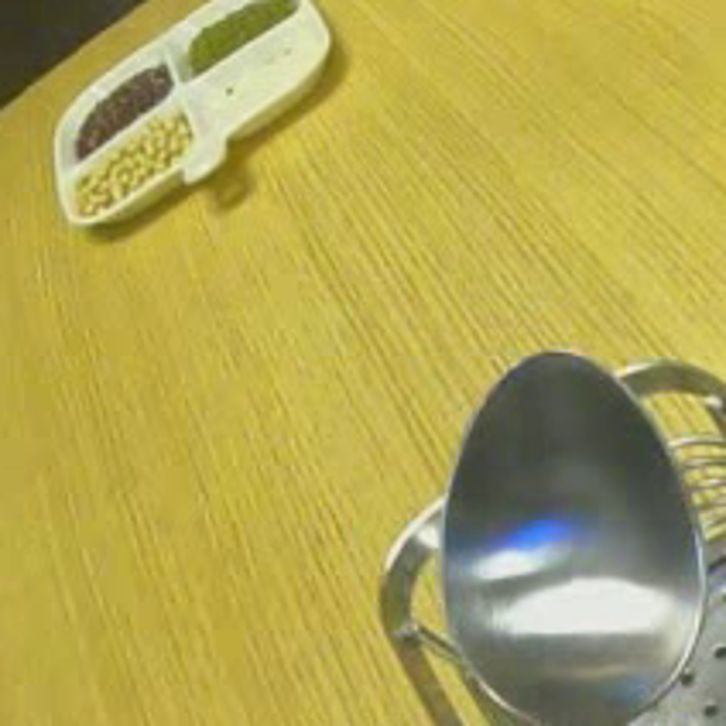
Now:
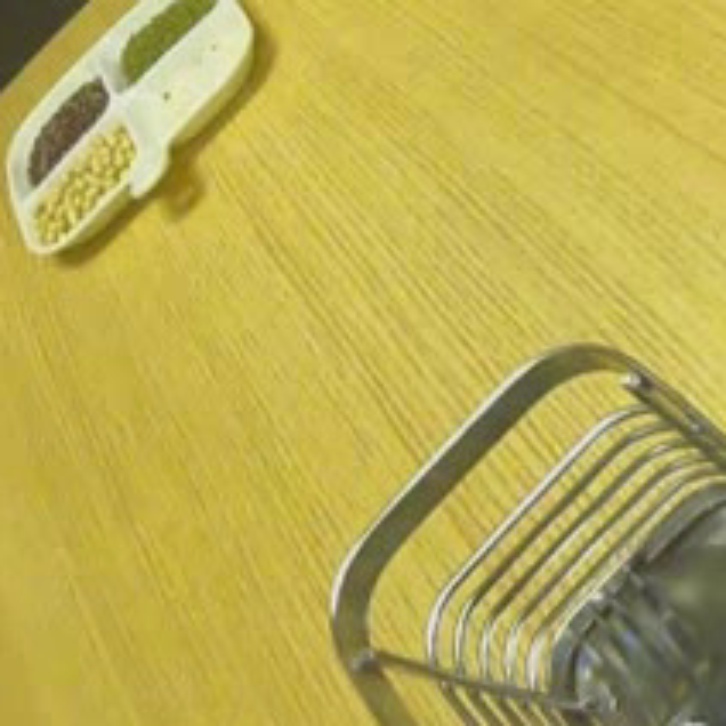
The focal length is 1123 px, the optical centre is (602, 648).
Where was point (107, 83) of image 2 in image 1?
[173, 70]
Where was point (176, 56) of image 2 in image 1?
[247, 54]
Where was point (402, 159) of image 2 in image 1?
[460, 187]
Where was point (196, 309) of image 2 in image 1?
[227, 301]
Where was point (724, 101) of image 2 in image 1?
out of view
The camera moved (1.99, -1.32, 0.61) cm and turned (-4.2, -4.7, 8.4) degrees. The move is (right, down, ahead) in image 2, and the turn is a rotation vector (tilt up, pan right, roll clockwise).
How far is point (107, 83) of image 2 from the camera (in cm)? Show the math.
Match in image 1: (173, 70)
Lens distortion: too large to triangulate
Depth ≈ 47.4 cm
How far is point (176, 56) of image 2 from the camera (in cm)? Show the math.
Match in image 1: (247, 54)
Lens distortion: too large to triangulate
Depth ≈ 45.0 cm
